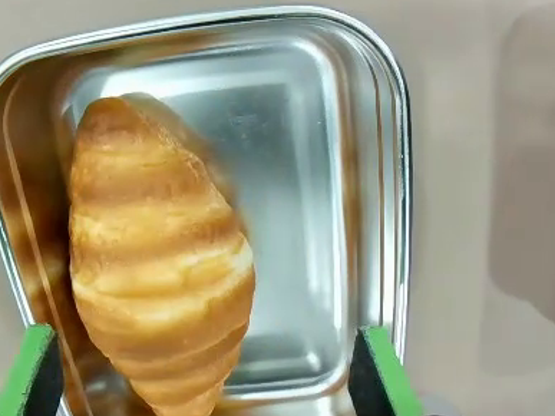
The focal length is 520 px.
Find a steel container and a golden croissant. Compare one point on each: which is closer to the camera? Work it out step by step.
Steel container: at (397, 197), depth ≈ 14.7 cm
Golden croissant: at (158, 254), depth ≈ 17.1 cm
Comparison: 14.7 < 17.1
Answer: steel container
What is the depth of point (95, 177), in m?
0.173
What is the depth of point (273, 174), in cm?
20.1
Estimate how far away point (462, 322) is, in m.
0.222
